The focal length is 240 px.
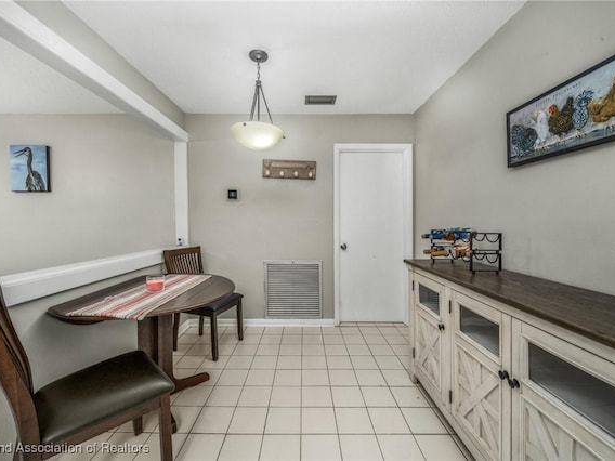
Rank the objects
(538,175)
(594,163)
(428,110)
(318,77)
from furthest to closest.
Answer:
(428,110), (318,77), (538,175), (594,163)

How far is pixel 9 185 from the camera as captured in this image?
1508 mm

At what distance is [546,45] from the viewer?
4.55 ft

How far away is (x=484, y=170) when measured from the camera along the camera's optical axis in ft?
6.06

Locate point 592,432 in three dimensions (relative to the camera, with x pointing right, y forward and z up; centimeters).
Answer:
(85, 75, -60)

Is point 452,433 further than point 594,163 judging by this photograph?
Yes

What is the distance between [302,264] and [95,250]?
1984 millimetres

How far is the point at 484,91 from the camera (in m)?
1.84

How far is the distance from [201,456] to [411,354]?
5.13 ft

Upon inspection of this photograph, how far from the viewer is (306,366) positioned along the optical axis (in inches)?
83.8

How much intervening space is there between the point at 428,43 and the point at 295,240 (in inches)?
84.3

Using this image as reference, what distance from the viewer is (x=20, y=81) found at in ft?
4.98

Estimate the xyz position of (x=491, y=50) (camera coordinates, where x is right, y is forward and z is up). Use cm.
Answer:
(129, 176, 128)

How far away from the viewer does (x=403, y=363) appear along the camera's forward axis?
2200mm

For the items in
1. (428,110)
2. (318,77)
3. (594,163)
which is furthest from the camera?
(428,110)

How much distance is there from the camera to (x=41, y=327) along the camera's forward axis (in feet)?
4.19

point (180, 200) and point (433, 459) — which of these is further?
point (180, 200)

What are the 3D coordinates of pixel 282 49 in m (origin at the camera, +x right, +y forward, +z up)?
(-0.20, 1.82, 1.37)

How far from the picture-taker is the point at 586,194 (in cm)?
120

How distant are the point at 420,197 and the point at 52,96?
341 cm

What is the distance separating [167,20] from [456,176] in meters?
2.48

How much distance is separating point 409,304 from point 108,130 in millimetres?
3016

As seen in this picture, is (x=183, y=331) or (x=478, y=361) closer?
(x=478, y=361)
